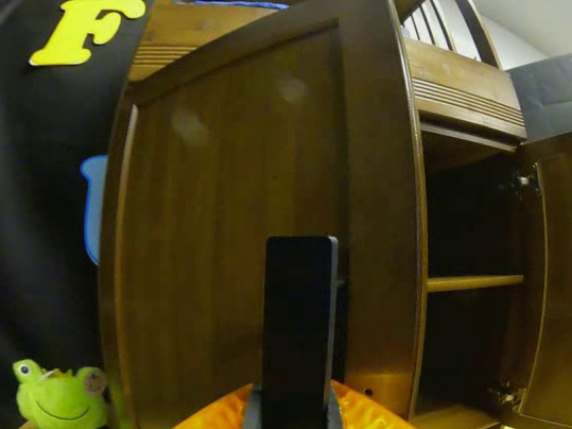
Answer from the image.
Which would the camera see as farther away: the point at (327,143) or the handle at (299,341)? The point at (327,143).
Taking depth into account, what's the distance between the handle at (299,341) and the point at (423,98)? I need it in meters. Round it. 0.41 m.
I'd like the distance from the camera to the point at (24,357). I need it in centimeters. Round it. 56 cm.
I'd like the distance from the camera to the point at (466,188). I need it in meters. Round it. 0.58 m.
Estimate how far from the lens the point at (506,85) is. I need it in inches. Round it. 18 in.
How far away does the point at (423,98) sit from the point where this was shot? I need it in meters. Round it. 0.40 m.
